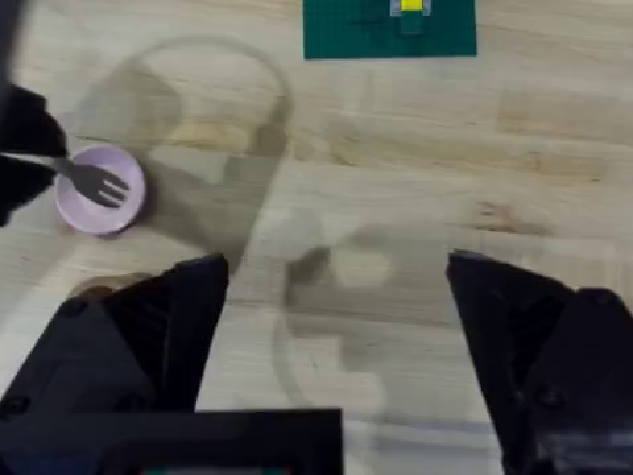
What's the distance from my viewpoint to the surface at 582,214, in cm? Around 43.0 cm.
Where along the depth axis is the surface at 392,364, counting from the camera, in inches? Around 16.8 in.
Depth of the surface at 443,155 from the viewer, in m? Around 0.436 m.
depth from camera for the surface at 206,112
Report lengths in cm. Around 44.3 cm.
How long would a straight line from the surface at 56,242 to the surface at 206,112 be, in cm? Around 17.7 cm.
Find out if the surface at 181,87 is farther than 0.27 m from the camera Yes.
